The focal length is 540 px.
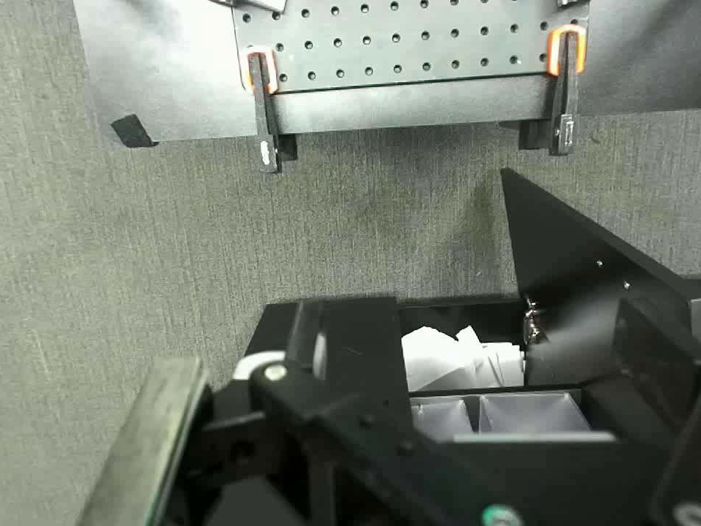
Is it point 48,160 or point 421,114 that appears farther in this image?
point 48,160

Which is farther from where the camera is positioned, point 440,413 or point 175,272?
point 175,272

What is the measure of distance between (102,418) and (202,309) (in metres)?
0.478

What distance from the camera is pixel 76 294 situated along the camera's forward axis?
1447mm

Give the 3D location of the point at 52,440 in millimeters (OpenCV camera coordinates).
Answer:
(-867, 521, 1615)

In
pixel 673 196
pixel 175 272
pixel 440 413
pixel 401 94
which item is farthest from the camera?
pixel 175 272

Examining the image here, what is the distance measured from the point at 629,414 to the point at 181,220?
1.081 m

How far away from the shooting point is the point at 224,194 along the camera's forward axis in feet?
4.364

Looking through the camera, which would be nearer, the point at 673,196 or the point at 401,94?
the point at 401,94

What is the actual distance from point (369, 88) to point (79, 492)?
1.654 meters

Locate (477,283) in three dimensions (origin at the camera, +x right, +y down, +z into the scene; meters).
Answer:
(0.312, 0.049, 1.295)

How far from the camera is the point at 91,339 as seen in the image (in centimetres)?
149.4

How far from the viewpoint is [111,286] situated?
4.713ft

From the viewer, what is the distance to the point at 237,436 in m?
0.113

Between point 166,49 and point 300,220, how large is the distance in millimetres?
749

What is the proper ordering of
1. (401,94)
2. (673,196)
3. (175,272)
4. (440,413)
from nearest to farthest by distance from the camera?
(401,94) → (440,413) → (673,196) → (175,272)

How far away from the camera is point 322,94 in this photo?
57.5 cm

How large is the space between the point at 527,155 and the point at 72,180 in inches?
42.66

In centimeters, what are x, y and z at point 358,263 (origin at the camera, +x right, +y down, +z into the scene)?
(2.2, 0.1, 133.7)

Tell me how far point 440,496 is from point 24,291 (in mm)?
1625

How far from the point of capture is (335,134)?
1.237 meters

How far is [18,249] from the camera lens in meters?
1.407

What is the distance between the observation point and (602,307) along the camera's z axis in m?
0.719
